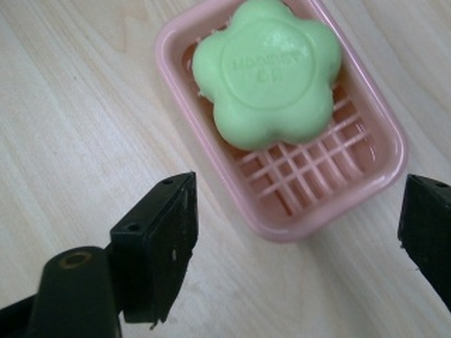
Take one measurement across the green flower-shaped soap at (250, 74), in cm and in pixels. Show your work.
True span ≈ 5.9 cm
Edges: (195, 74), (336, 74)
Apparent span = 336 − 195 = 141 px
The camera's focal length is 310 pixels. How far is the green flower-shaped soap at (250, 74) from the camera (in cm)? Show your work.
Depth = focal length × true span ÷ apparent span = 310 × 5.9 ÷ 141 = 13.0 cm
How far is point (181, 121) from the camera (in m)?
0.18
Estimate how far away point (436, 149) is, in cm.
17.1
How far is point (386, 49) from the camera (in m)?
0.18
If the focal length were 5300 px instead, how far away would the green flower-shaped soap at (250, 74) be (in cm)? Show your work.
Depth = focal length × true span ÷ apparent span = 5300 × 5.9 ÷ 141 = 221.8 cm
